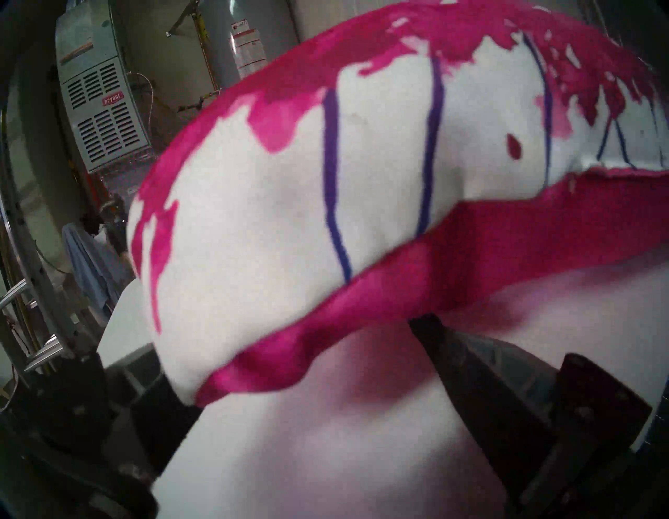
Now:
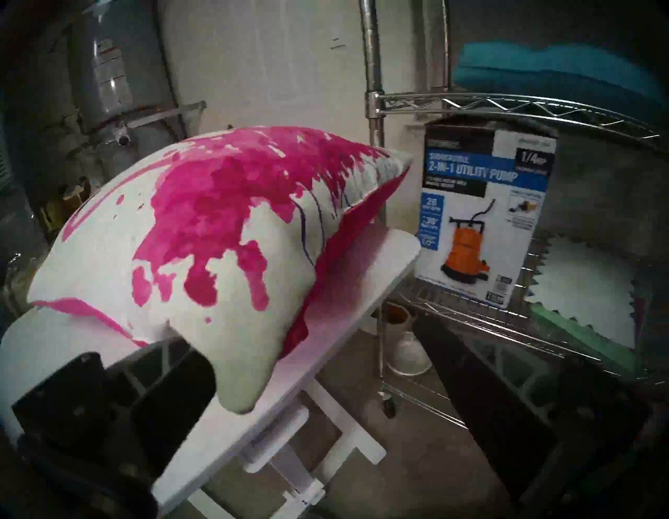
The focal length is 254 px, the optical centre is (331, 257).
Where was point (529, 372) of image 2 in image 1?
on the gripper
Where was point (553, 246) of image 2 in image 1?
out of view
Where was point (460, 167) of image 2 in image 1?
out of view
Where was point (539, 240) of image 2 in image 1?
out of view
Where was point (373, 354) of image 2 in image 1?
hidden
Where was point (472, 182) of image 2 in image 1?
out of view
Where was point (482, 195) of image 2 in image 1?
out of view
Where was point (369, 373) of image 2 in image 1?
hidden
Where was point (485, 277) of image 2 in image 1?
out of view
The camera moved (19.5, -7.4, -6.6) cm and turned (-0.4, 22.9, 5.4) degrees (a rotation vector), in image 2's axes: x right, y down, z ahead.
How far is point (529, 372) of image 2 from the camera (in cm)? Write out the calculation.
In image 1: it moves with the camera, so can't triangulate
Depth by eye ≈ 6.2 cm
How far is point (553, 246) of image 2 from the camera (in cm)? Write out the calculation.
In image 1: out of view, so can't triangulate
Depth by eye ≈ 53.1 cm
